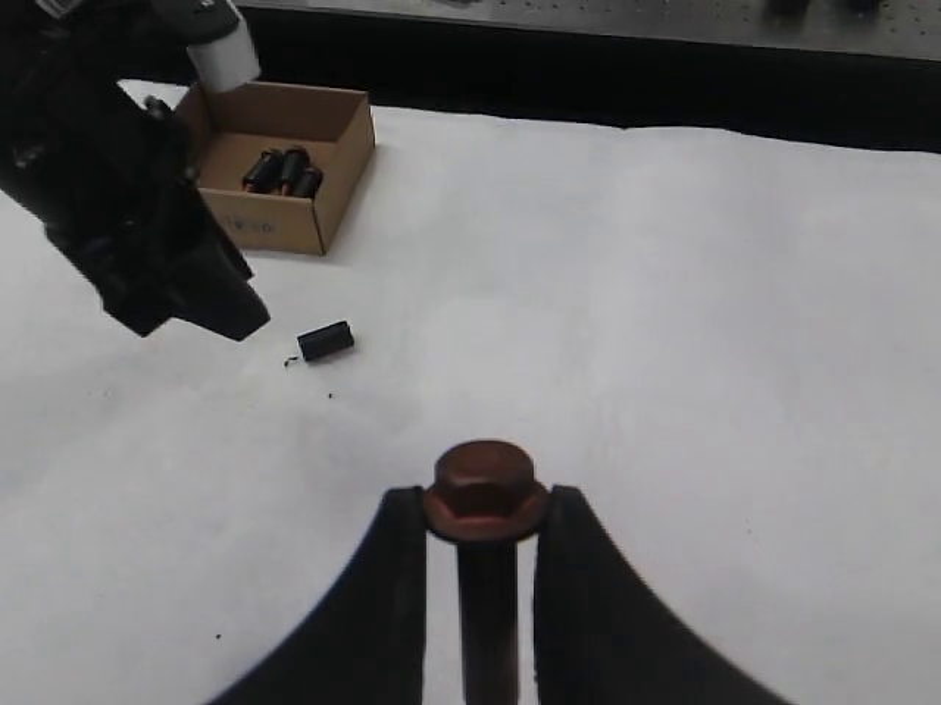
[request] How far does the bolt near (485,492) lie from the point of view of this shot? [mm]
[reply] ~104 mm.
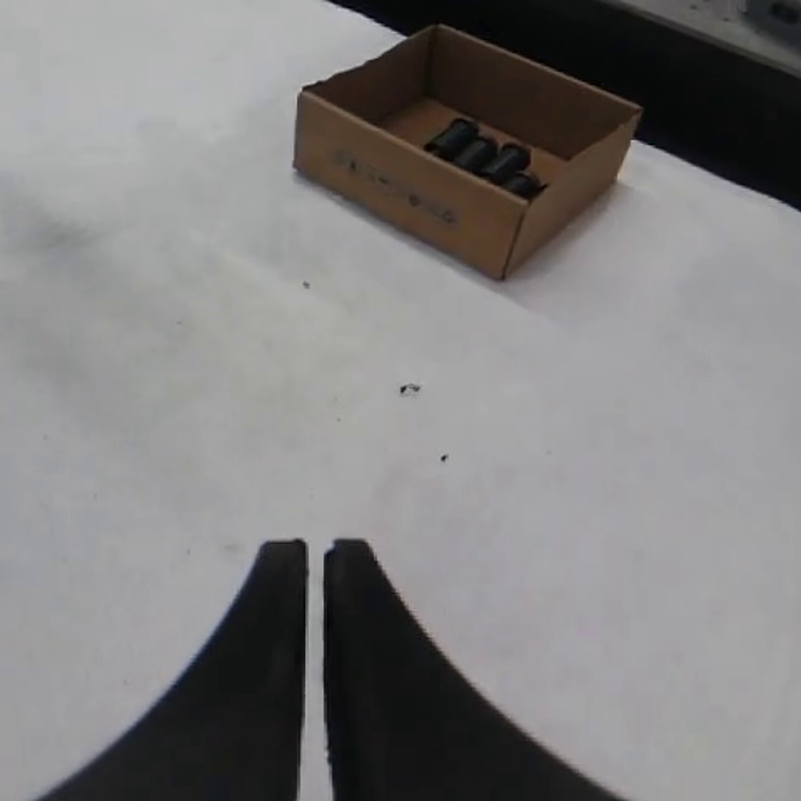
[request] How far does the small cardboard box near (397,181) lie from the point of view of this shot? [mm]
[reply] ~458 mm.
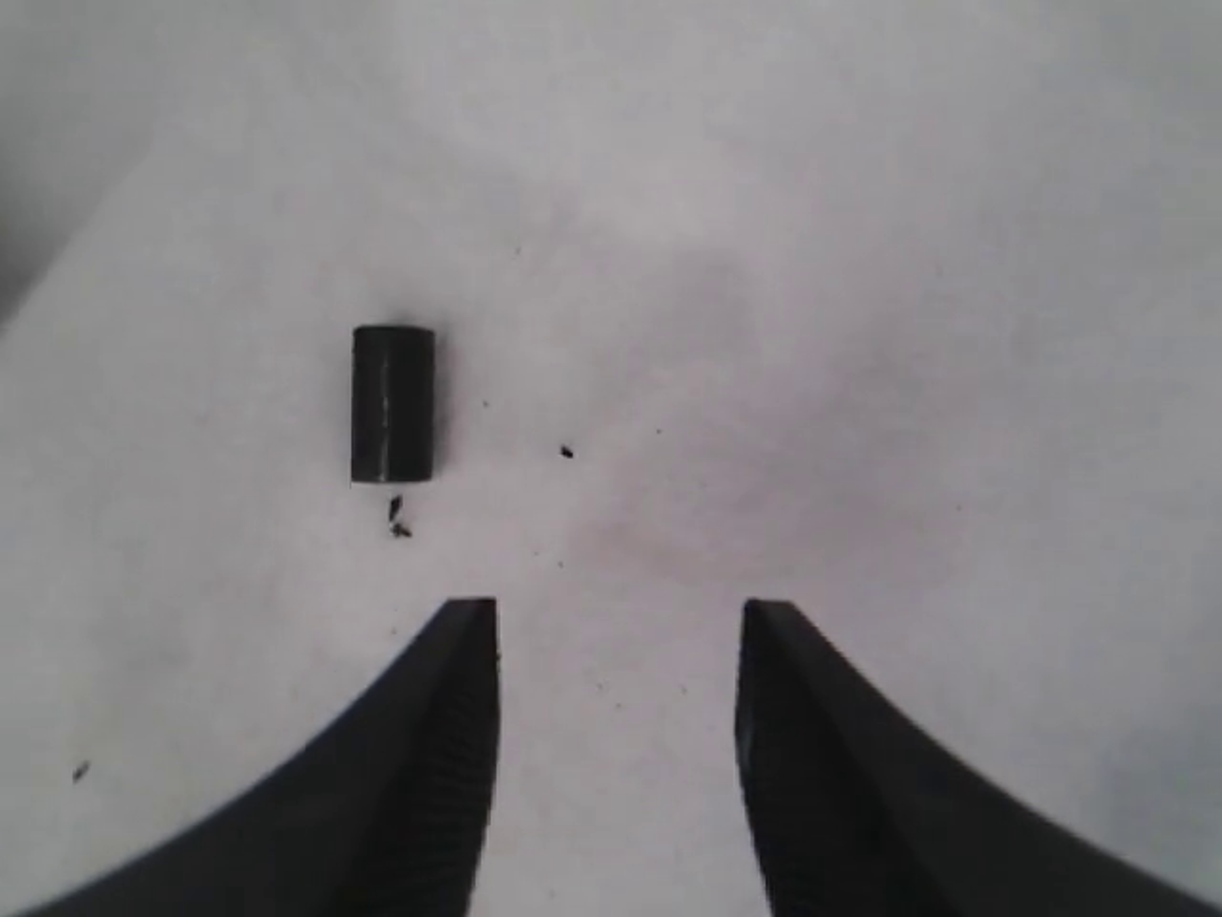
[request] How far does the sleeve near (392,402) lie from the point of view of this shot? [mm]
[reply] ~226 mm.
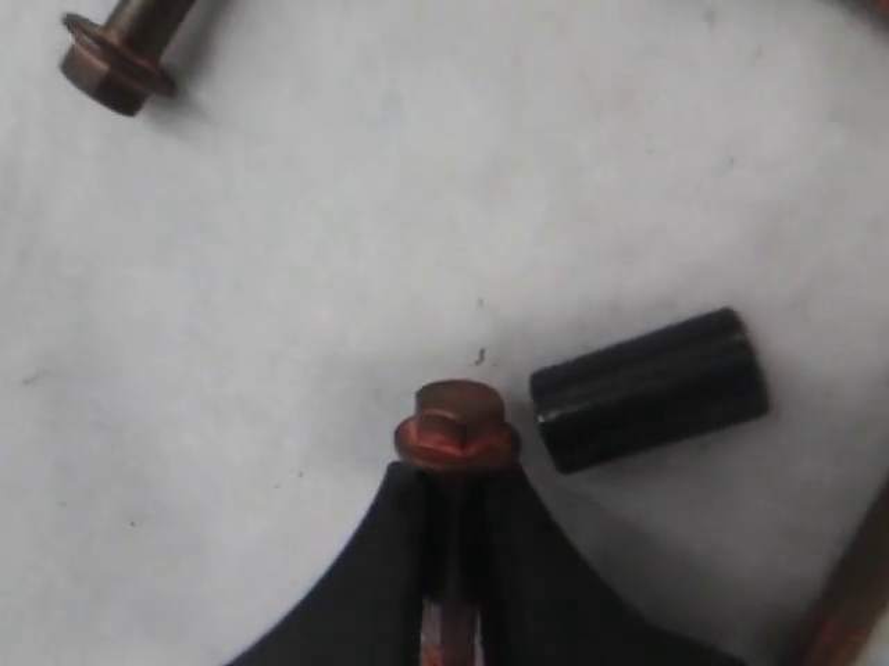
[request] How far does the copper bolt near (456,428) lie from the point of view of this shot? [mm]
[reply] ~99 mm.
